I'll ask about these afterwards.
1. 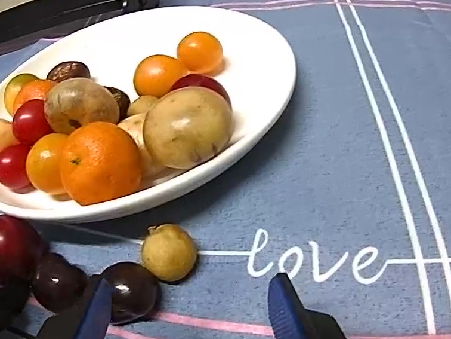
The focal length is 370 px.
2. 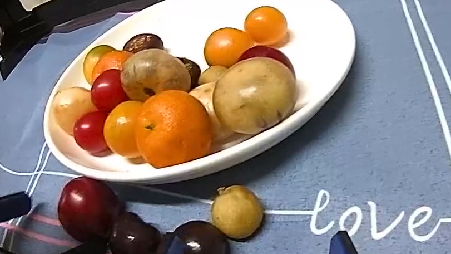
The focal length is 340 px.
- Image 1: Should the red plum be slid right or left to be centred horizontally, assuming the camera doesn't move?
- right
